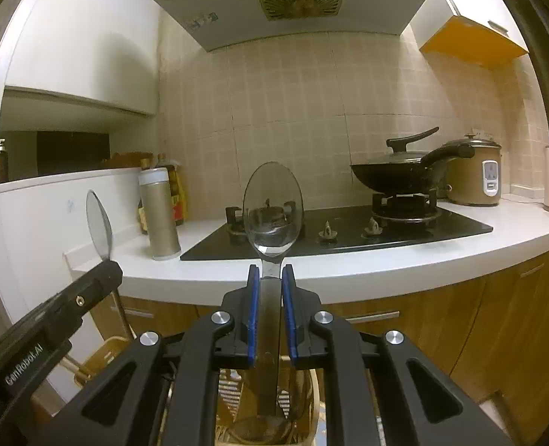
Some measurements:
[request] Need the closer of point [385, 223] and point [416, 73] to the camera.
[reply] point [385, 223]
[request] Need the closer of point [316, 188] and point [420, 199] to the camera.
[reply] point [420, 199]
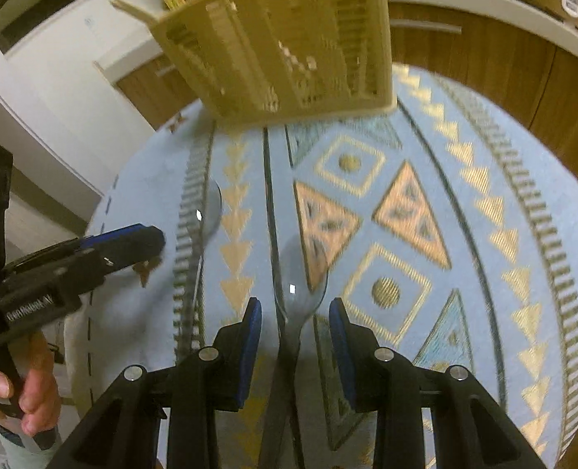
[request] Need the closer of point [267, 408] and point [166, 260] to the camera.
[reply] point [267, 408]
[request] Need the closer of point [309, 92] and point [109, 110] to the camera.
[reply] point [309, 92]
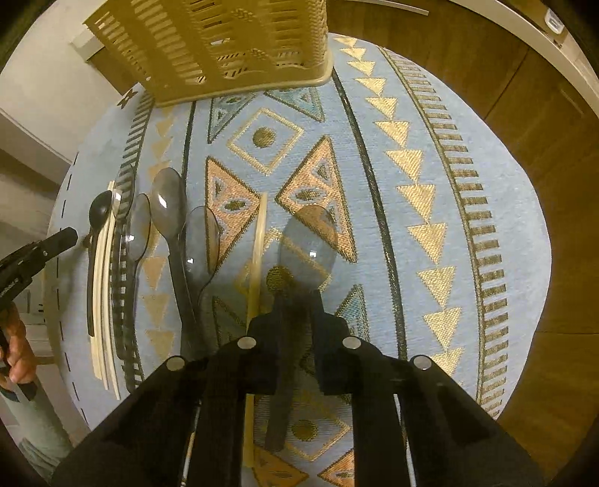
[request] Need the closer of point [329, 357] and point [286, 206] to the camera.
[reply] point [329, 357]
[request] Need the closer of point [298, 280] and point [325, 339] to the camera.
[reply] point [325, 339]
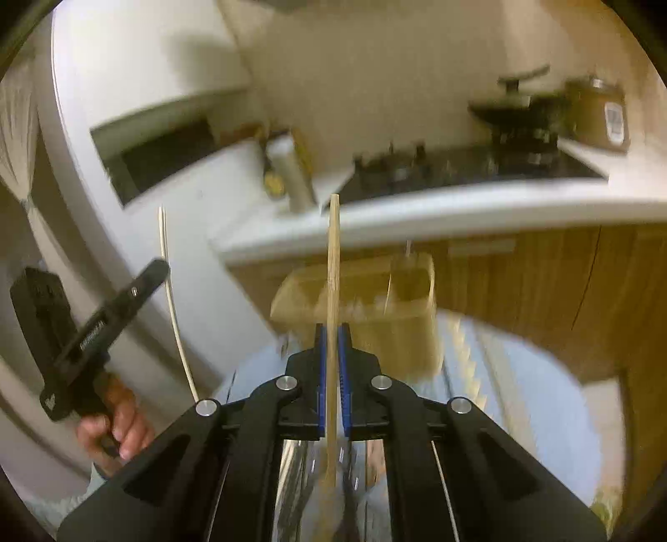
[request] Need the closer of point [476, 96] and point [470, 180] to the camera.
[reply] point [470, 180]
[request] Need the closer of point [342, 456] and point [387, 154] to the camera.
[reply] point [342, 456]
